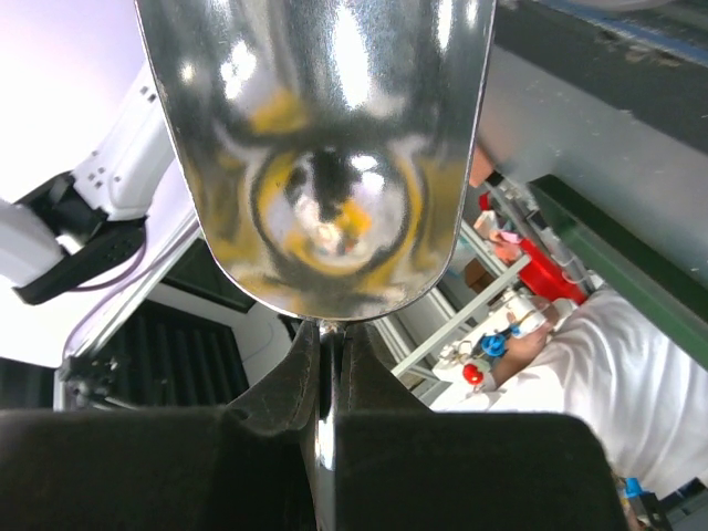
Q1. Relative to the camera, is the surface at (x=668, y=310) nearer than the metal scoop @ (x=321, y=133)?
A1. no

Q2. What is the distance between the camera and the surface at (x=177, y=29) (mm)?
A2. approx. 76 mm

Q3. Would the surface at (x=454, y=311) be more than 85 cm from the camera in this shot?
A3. yes

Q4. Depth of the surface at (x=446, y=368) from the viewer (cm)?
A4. approx. 88.6 cm

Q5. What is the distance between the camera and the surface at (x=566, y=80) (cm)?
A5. approx. 25.3 cm

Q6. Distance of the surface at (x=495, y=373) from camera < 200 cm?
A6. yes

